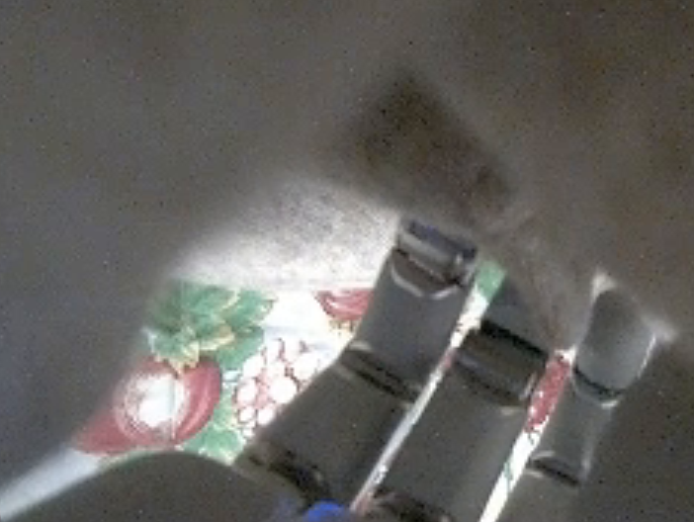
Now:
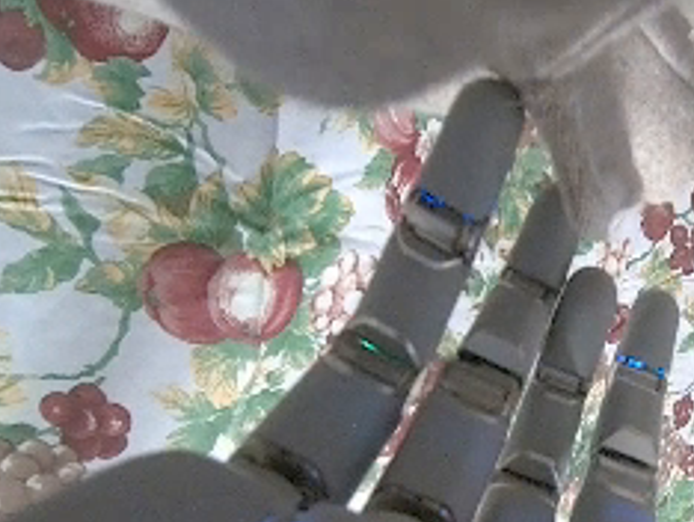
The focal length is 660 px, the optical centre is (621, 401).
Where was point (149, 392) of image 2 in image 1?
hidden
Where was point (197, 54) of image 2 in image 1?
hidden
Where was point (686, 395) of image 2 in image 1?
hidden
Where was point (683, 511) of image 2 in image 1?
out of view
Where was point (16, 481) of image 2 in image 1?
out of view
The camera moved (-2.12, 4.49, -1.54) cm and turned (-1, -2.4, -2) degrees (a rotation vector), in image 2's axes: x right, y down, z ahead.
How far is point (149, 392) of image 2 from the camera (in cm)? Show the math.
Match in image 1: hidden, so can't triangulate
Estimated depth ≈ 40.9 cm
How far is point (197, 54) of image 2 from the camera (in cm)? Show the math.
Match in image 1: hidden, so can't triangulate
Estimated depth ≈ 38.6 cm
